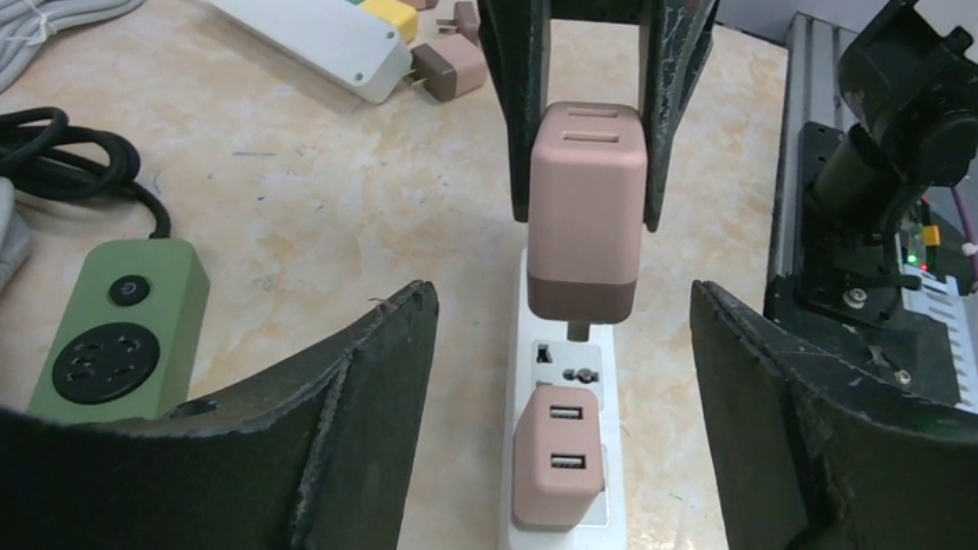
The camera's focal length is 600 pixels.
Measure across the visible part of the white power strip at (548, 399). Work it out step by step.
Real size ≈ 5.0 cm
Opposite edges: (507, 399), (617, 399)
Size in pixels = 617 − 507 = 110 px
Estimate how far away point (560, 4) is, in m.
0.194
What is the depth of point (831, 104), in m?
0.543
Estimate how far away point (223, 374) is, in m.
0.279
